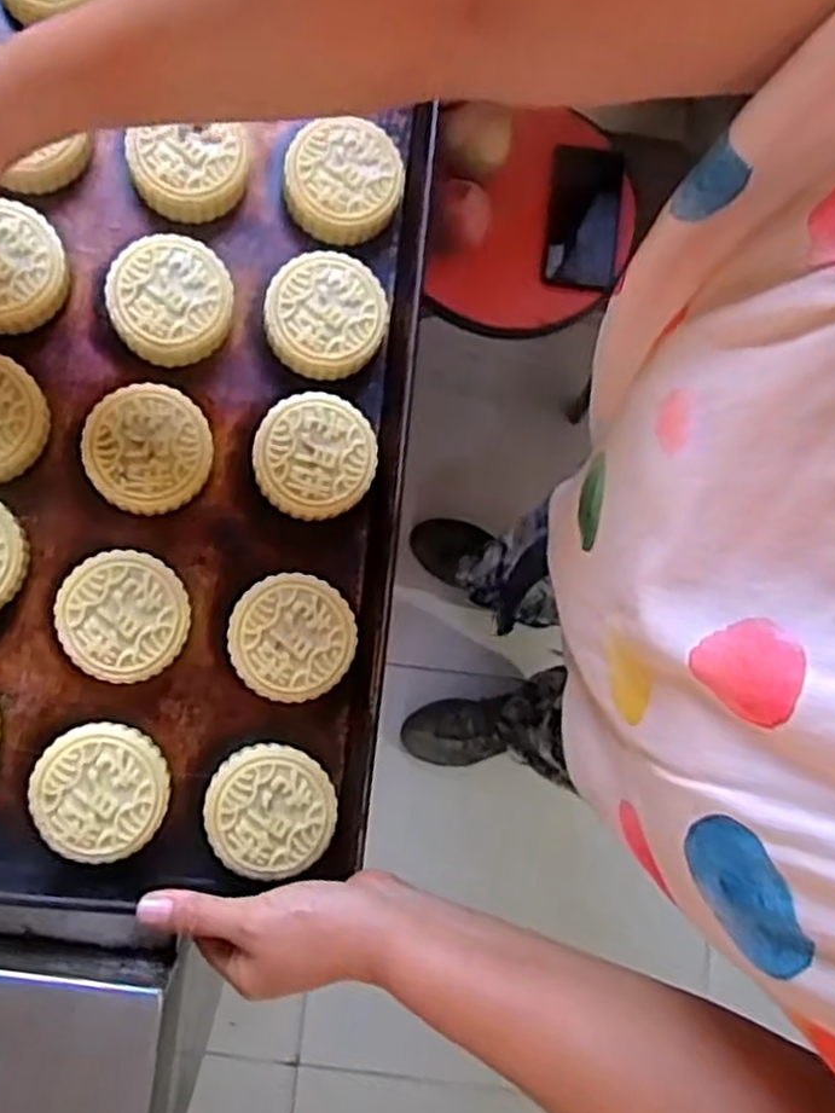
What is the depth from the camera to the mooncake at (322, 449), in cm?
49.0
